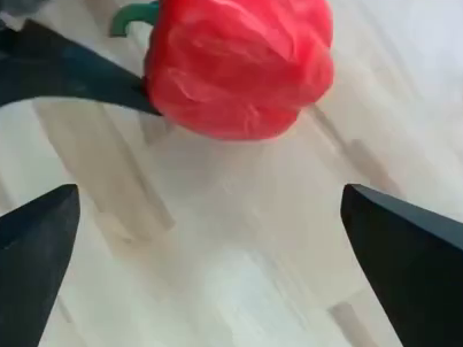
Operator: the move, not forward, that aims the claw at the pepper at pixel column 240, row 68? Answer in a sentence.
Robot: Lining up the fingers on the pepper means moving them 0.4in to the right and 1.3in up.
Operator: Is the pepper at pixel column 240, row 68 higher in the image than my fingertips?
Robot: Yes.
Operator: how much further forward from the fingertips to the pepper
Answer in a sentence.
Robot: Along where the gripper points, the separation between its tips and the pepper is 1.6in.
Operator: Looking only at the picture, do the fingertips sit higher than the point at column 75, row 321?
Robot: Yes.
